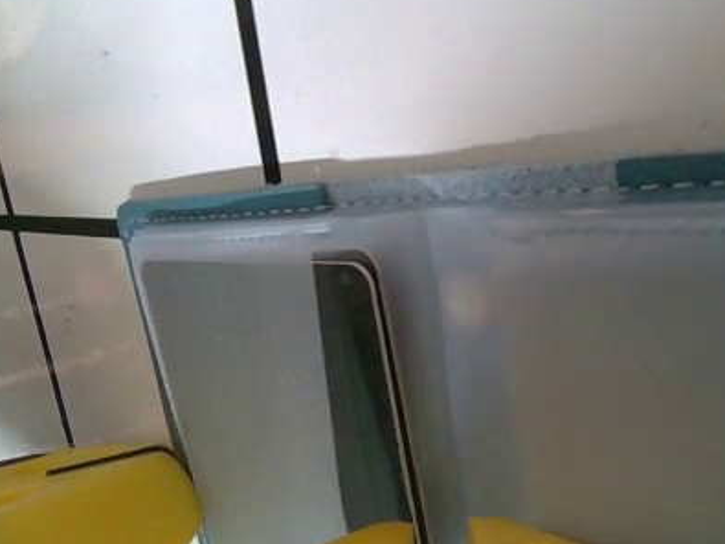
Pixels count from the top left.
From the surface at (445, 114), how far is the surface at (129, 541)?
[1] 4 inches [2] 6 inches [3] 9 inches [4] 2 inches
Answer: 1
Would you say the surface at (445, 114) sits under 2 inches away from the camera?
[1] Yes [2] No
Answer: 2
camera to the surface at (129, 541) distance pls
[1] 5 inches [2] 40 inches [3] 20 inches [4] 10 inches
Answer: 1
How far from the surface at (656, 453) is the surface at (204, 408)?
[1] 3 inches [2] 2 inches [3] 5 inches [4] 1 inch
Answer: 1
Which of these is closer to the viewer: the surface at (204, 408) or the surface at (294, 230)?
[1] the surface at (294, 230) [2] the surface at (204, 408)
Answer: 1
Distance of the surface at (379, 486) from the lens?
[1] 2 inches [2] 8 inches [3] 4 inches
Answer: 3
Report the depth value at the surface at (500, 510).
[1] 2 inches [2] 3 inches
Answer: 2
